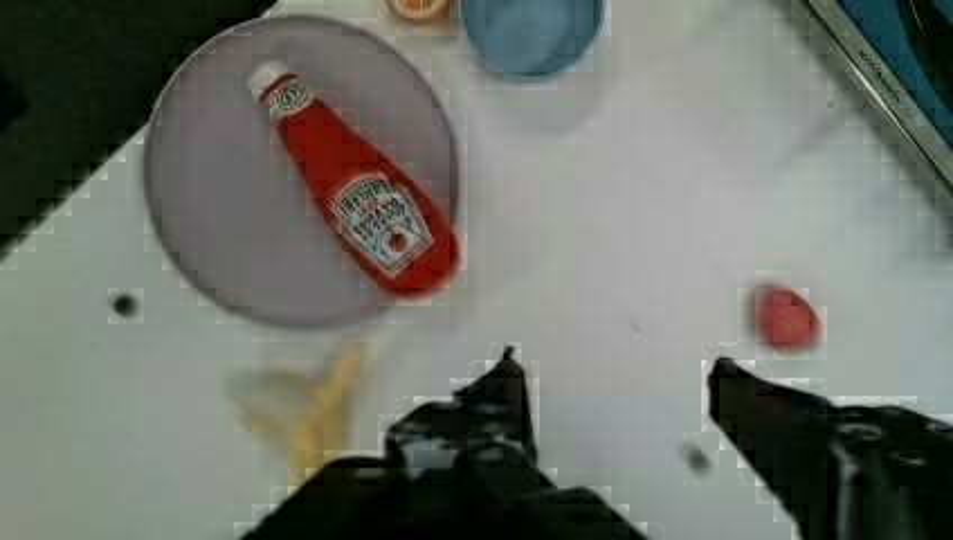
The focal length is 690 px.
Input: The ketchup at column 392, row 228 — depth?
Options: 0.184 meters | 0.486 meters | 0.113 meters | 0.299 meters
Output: 0.486 meters
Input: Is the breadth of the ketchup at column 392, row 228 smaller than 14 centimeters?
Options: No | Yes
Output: Yes
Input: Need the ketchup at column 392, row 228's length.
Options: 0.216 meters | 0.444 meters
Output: 0.216 meters
